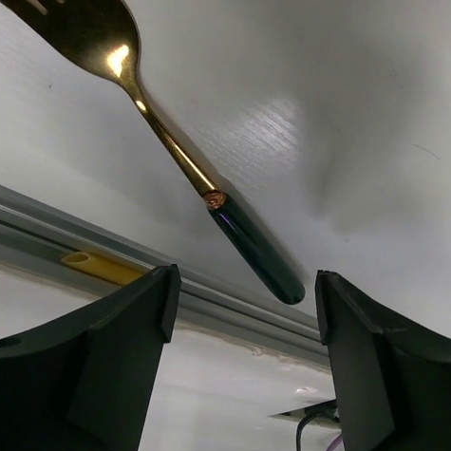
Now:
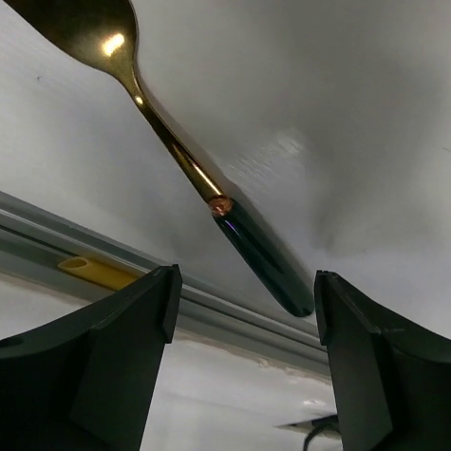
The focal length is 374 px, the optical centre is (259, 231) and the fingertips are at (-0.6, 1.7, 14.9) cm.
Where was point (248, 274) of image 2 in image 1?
[242, 265]
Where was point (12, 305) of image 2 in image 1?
[21, 297]
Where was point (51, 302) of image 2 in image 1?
[57, 294]
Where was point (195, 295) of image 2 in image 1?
[192, 288]
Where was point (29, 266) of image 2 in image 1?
[35, 261]
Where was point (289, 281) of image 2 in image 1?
[280, 272]
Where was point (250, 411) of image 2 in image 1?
[244, 400]
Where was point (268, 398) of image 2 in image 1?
[262, 386]
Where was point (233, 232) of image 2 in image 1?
[227, 224]
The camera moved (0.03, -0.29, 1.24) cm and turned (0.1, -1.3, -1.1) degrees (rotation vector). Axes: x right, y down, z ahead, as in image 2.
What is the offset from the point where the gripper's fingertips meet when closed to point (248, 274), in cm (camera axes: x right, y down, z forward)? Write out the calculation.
Match in image 1: (242, 265)
Lens distortion: small, but the parallax is too slight for a reliable depth
Depth by eye ≈ 17.0 cm
Right of the camera = (x − centre x) × depth / focal length = (248 − 259) × 17.0 / 374 = -0.5 cm
Down from the camera = (y − centre y) × depth / focal length = (274 − 231) × 17.0 / 374 = 2.0 cm
Offset = (right, down, depth) − fingertips = (-0.5, 2.0, 17.0) − (-0.6, 1.7, 14.9) = (0.1, 0.3, 2.1) cm
Between the fingers? maybe
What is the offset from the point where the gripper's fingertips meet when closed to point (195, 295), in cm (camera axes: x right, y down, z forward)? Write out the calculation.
Match in image 1: (192, 288)
Lens distortion: small
Without the rotation = (192, 288) rotated by (-0.1, 1.3, 1.1) degrees = (200, 287)
Parallax in y = 287 − 295 = -8 px, too small to triangulate
Depth by eye ≈ 18.5 cm
Right of the camera = (x − centre x) × depth / focal length = (195 − 259) × 18.5 / 374 = -3.2 cm
Down from the camera = (y − centre y) × depth / focal length = (295 − 231) × 18.5 / 374 = 3.2 cm
Offset = (right, down, depth) − fingertips = (-3.2, 3.2, 18.5) − (-0.6, 1.7, 14.9) = (-2.6, 1.5, 3.6) cm
Between the fingers? no
